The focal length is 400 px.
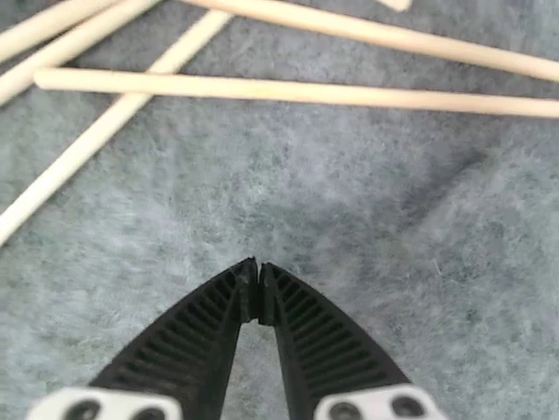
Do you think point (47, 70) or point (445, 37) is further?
point (445, 37)

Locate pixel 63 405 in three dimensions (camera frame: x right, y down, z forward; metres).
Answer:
(-0.037, 0.035, 0.070)

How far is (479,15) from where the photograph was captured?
0.427 feet

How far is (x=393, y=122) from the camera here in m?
0.133

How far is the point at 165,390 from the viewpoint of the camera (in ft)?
0.257

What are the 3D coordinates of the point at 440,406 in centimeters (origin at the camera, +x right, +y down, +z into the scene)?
(6.2, 7.5, 14.9)

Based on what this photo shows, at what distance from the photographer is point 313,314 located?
0.103 meters

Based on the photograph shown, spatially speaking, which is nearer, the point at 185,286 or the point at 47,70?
the point at 47,70

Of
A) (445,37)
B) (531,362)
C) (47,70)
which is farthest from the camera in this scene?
(531,362)

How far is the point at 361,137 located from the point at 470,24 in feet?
0.167

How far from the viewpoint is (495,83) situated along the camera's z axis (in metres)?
0.135

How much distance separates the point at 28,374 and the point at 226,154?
96 mm

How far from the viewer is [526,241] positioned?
0.144m

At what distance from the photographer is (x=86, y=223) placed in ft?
0.407

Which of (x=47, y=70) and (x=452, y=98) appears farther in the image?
(x=452, y=98)

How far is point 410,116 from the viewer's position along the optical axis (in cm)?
13.3

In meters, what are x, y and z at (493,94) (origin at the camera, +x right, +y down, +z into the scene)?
(0.074, -0.038, 0.135)

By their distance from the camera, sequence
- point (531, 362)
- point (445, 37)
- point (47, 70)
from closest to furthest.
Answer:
1. point (47, 70)
2. point (445, 37)
3. point (531, 362)

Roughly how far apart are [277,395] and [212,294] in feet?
0.174

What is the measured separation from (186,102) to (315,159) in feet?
0.147

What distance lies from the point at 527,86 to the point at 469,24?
0.097ft

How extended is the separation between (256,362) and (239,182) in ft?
0.203

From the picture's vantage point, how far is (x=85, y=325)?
5.07 inches
